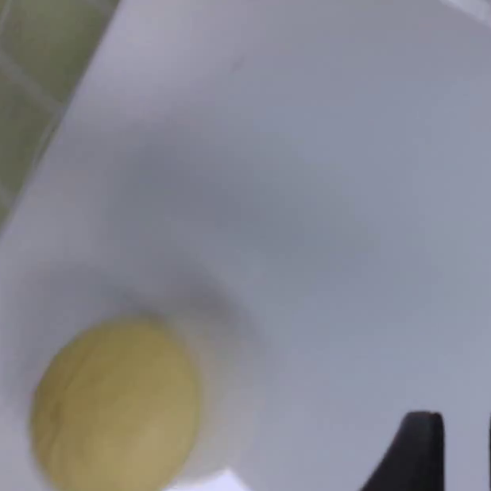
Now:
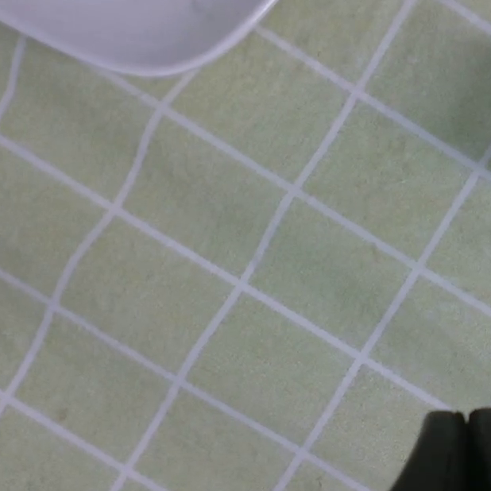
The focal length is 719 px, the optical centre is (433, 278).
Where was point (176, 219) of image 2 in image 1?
out of view
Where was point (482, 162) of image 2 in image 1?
out of view
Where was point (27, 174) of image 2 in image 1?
out of view
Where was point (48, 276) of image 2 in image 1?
out of view
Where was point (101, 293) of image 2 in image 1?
out of view
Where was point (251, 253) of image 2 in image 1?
out of view
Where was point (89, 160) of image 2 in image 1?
out of view
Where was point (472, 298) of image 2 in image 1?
out of view
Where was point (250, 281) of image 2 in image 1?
out of view
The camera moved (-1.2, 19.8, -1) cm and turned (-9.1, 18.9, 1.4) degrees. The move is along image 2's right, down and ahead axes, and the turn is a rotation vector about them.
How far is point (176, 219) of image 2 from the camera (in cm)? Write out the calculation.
Same point in image 1: out of view, so can't triangulate
Depth by eye ≈ 24.5 cm
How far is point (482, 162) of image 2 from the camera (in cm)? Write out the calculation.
Same point in image 1: out of view, so can't triangulate
Depth by eye ≈ 24.6 cm
